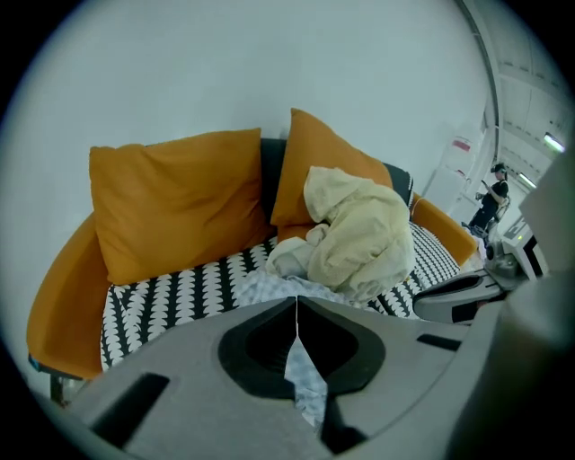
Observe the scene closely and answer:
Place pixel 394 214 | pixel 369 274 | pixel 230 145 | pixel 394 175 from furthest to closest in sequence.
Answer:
pixel 394 175 > pixel 230 145 > pixel 394 214 > pixel 369 274

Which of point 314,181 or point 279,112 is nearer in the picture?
point 314,181

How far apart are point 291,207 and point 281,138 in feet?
1.13

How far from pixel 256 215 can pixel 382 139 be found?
2.476 feet

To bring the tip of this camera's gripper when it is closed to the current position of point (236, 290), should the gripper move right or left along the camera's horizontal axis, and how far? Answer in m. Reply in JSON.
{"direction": "left", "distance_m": 0.127}

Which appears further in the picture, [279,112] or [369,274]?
[279,112]

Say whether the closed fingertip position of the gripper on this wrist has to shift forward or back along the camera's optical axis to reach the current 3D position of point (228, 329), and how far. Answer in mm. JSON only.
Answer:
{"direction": "back", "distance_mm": 56}

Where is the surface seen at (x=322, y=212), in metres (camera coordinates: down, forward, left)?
(-0.037, 0.277, -0.064)

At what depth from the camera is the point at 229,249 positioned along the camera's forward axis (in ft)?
1.11

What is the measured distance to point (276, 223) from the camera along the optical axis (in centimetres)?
31.9

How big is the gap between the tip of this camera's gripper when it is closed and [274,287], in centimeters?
14.6

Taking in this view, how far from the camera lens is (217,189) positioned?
299mm

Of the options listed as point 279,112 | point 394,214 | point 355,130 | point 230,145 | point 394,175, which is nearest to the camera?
point 394,214

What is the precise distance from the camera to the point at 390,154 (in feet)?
2.06

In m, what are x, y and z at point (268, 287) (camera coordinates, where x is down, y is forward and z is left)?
(0.107, 0.240, 0.043)

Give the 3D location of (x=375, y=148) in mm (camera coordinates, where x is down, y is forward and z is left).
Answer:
(-435, 590, -444)

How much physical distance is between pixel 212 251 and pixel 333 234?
287 mm

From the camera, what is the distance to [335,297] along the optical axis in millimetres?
240

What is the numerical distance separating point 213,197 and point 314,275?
0.29 metres

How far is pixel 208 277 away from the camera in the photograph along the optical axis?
0.29m

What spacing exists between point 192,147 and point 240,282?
34.2 cm

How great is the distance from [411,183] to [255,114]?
1.01 m

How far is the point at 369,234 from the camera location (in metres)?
0.23

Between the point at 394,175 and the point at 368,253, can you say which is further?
the point at 394,175

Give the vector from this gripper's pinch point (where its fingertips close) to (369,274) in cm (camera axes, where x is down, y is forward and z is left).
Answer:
(2.6, 10.9, -13.3)

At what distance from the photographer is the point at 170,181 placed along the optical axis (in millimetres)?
234

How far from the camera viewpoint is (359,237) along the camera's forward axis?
0.24m
